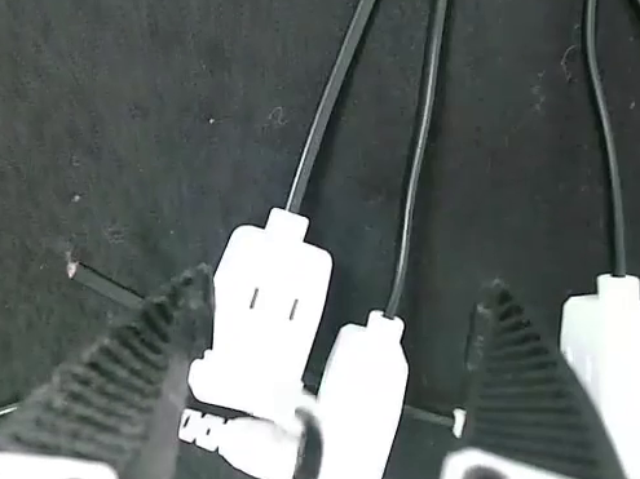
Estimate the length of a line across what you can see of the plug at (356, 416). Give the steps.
Physical size ≈ 2.2 cm
Edge pixels: (315, 409), (398, 423)
Apparent size = √((398 - 315)² + (423 - 409)²) = 84 px
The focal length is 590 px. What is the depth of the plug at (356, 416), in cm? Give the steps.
Distance from the camera = focal length × physical size / apparent size = 590 × 2.2 / 84 = 15.5 cm
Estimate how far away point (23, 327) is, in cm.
18.1
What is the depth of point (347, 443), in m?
0.15
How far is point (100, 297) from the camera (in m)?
0.18
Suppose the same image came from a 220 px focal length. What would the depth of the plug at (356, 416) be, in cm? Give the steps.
Distance from the camera = focal length × physical size / apparent size = 220 × 2.2 / 84 = 5.8 cm
